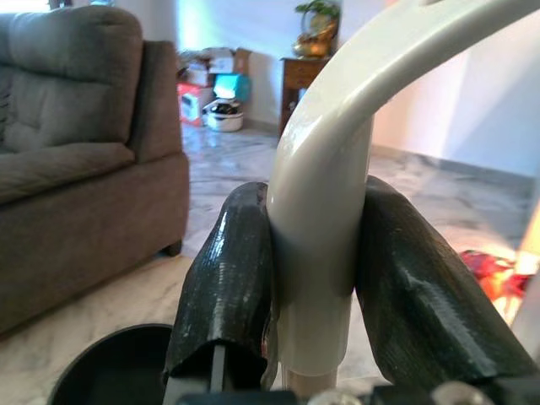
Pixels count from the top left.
closest to lens, the surface at <310, 94> or the surface at <163, 56> = the surface at <310, 94>
less depth (the surface at <4, 302> vs the surface at <494, 26>) = the surface at <494, 26>
depth reading for the surface at <328, 188> = 0.06 m
